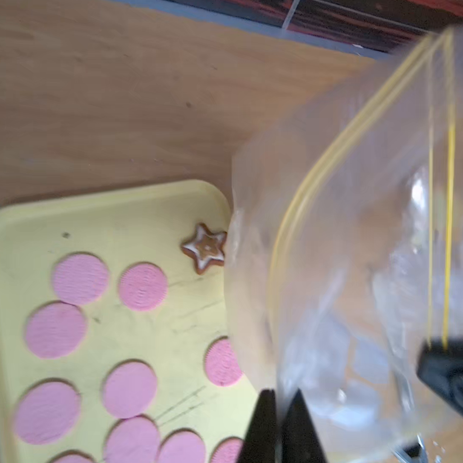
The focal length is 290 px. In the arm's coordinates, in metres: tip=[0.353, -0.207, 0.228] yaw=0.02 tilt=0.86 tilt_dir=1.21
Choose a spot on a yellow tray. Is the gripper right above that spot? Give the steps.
Yellow tray: at (127, 225)
Going straight down, the gripper lands at: (189, 359)
Error right in the picture ~ -0.072 m
Error up in the picture ~ 0.120 m
Picture right, in the arm's axes = (cos(yaw), sin(yaw)) = (cos(0.02), sin(0.02)) = (1.000, 0.020)
Picture up, in the arm's axes = (-sin(yaw), cos(yaw)) = (-0.020, 1.000)
Move = error right * picture right + error up * picture up = -0.072 * (1.000, 0.020) + 0.120 * (-0.020, 1.000) = (-0.074, 0.119) m
Target = tip + move = (0.353, -0.207) + (-0.074, 0.119) = (0.279, -0.088) m
Distance to move = sqrt((-0.074)**2 + 0.119**2) = 0.140 m
Lined up (within 0.02 m)? 0.140 >= 0.02, so no
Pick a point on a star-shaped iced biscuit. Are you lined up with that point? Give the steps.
Star-shaped iced biscuit: at (203, 248)
Going straight down, the gripper lands at: (189, 359)
Error right in the picture ~ 0.005 m
Error up in the picture ~ 0.104 m
Picture right, in the arm's axes = (cos(yaw), sin(yaw)) = (cos(0.02), sin(0.02)) = (1.000, 0.020)
Picture up, in the arm's axes = (-sin(yaw), cos(yaw)) = (-0.020, 1.000)
Move = error right * picture right + error up * picture up = 0.005 * (1.000, 0.020) + 0.104 * (-0.020, 1.000) = (0.003, 0.104) m
Target = tip + move = (0.353, -0.207) + (0.003, 0.104) = (0.356, -0.103) m
Distance to move = sqrt(0.003**2 + 0.104**2) = 0.104 m
Lined up (within 0.02 m)? 0.104 >= 0.02, so no
